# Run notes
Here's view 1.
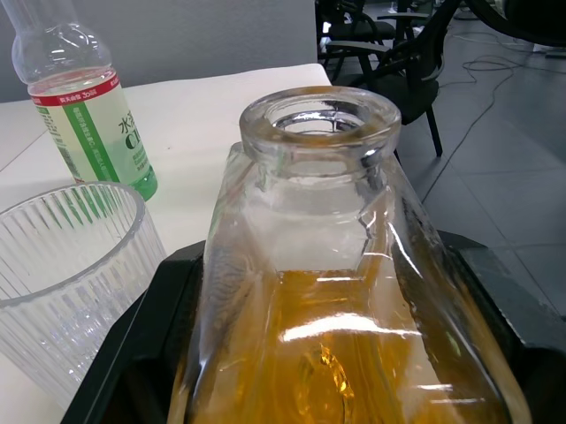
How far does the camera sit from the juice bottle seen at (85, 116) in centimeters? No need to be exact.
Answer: About 25 centimetres
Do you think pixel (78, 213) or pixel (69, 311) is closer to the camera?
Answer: Pixel (69, 311)
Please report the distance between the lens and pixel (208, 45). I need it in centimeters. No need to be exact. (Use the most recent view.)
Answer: About 60 centimetres
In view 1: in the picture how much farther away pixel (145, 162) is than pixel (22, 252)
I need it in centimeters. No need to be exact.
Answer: About 15 centimetres
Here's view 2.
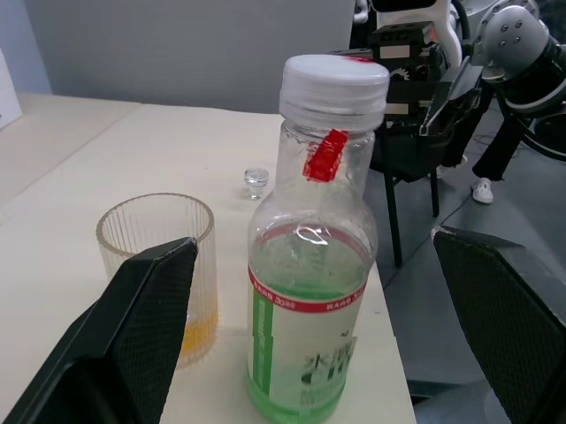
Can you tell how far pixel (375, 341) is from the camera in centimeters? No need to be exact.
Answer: About 27 centimetres
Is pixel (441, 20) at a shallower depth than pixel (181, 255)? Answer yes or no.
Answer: No
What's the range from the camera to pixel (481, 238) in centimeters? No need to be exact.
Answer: About 8 centimetres
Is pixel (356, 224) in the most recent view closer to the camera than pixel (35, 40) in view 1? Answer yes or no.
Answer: Yes
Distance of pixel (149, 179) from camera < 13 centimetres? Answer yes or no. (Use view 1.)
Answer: No
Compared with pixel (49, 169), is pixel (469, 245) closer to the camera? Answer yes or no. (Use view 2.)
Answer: Yes
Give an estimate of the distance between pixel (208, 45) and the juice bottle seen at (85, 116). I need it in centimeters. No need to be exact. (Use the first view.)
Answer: About 41 centimetres
